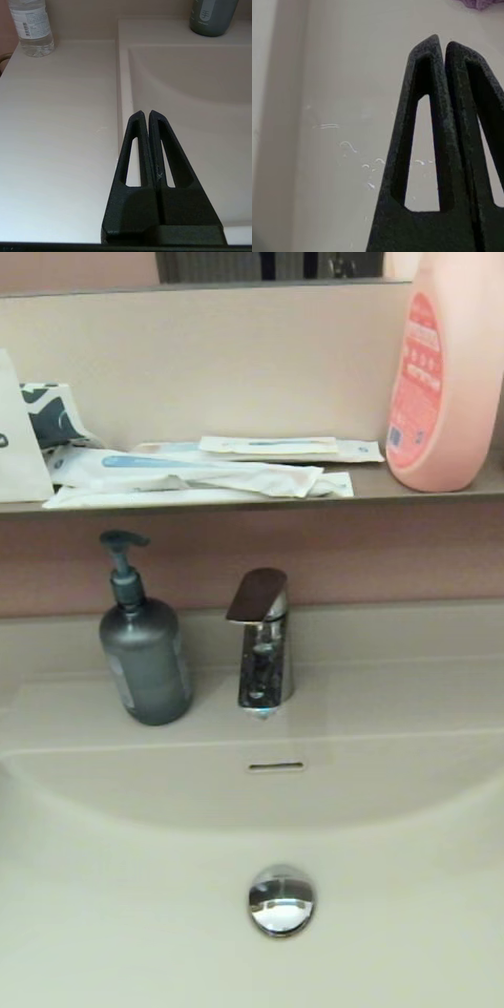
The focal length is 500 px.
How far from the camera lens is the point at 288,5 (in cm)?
29.6

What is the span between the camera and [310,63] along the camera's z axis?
1.046ft

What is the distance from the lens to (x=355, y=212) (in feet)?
0.879

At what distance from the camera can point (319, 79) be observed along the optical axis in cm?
31.2

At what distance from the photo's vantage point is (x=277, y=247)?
249mm

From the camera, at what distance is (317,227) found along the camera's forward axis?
26.7cm

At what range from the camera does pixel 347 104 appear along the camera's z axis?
301mm

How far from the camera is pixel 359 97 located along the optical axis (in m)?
0.303

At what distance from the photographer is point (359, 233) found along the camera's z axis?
261 millimetres
